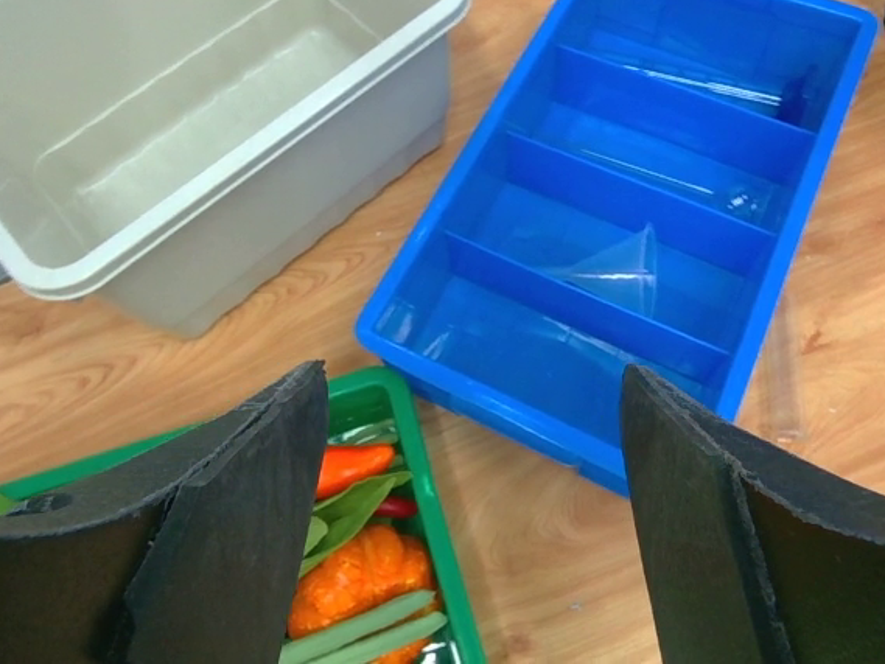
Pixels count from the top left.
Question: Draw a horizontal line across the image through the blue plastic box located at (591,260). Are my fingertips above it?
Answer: No.

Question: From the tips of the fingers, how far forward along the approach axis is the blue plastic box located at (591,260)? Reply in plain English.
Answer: To be level with the blue plastic box located at (591,260), the gripper must still advance 20.9 cm.

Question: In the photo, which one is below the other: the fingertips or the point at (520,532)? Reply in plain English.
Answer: The point at (520,532) appears below the fingertips in the photo.

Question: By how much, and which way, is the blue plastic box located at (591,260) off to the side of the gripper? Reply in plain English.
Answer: The side-to-side move that centers the gripper on the blue plastic box located at (591,260) is 7.3 cm right.

